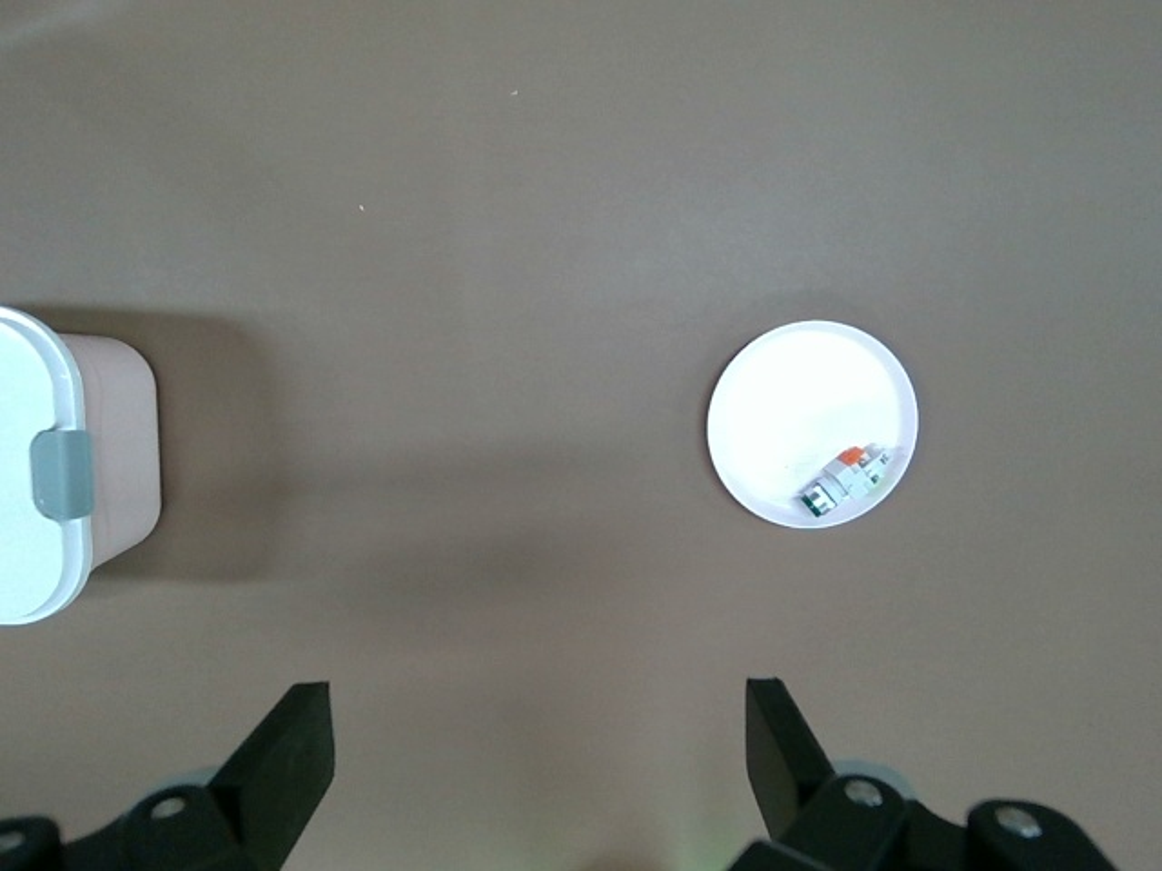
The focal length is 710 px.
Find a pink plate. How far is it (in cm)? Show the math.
Position in the image: (770, 409)
Opposite edges: (707, 425), (917, 425)
Size in the image = 917 - 707 = 210 px
Actual size ~ 18.6 cm
Distance from the camera = focal length * actual size / size in the image = 710 * 18.6 / 210 = 62.9 cm
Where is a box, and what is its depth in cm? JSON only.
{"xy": [35, 472], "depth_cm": 49.6}
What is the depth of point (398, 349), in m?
0.638
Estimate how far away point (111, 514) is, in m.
0.569
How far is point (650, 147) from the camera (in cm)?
60.7
